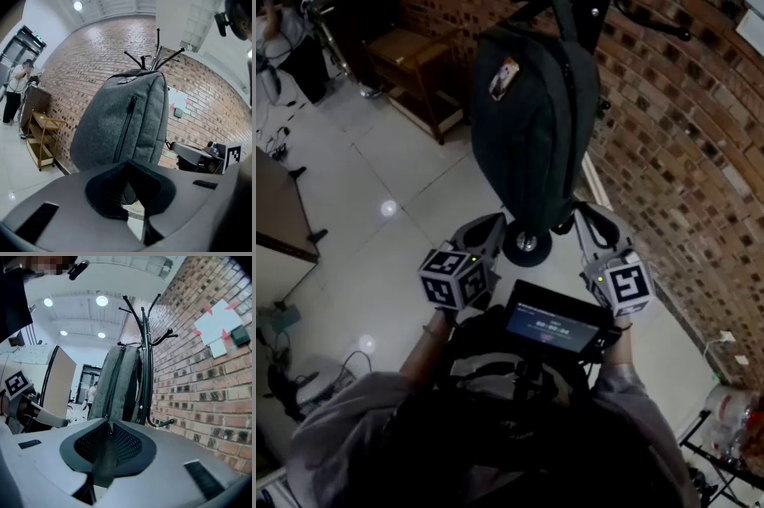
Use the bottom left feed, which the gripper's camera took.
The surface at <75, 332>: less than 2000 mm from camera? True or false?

False.

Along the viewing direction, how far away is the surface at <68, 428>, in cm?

Maybe 6.1 cm.

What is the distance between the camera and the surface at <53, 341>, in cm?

I'd say 293.4 cm.

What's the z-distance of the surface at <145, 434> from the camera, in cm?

Close to 7.0 cm.

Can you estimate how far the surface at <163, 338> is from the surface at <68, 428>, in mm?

Straight line: 364 mm.

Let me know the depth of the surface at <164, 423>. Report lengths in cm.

30.1 cm, roughly.

